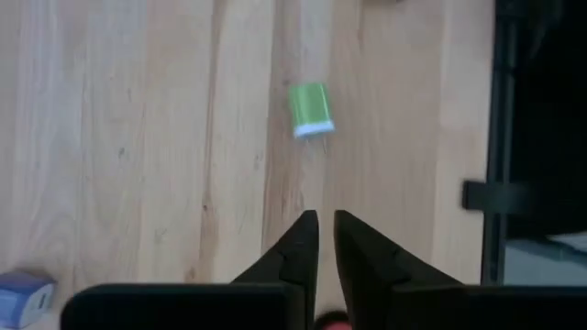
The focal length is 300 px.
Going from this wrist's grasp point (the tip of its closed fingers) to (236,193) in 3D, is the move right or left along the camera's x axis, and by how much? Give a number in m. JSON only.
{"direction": "left", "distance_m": 0.056}

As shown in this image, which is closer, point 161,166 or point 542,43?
point 161,166

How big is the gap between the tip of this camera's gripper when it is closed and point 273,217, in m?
0.129

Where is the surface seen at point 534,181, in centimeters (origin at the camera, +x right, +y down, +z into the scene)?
(20.3, 1.1, 25.1)

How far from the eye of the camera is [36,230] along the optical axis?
0.218m

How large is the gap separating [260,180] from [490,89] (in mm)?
209

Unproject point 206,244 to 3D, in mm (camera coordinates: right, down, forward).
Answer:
(-68, 59, 229)

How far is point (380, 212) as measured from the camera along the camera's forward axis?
241 mm

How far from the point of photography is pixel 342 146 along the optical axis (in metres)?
0.239

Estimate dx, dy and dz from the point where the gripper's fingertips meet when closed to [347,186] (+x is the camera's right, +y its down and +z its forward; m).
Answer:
(0.031, -0.004, 0.130)

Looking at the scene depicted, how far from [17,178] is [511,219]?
1.281 feet

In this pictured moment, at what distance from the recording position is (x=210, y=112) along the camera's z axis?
0.756 ft

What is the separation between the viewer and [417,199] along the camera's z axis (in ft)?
0.801

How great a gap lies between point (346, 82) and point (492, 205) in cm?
16.0

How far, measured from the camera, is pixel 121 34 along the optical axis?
0.225 meters

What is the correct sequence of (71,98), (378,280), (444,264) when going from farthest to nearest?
(444,264), (71,98), (378,280)

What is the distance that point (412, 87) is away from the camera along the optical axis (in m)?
0.245

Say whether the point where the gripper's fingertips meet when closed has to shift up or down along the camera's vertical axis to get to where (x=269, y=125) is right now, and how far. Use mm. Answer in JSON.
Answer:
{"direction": "up", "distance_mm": 53}

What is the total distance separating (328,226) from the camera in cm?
23.7

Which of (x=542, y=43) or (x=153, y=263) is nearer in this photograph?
(x=153, y=263)

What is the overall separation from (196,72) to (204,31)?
0.109 feet

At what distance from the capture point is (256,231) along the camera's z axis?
232mm

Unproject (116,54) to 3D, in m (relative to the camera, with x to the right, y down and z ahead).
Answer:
(-0.137, -0.087, 0.225)

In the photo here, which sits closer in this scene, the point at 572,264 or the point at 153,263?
the point at 153,263

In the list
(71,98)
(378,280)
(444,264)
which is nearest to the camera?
(378,280)

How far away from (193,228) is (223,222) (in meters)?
0.023

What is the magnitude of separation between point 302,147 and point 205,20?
12.4cm
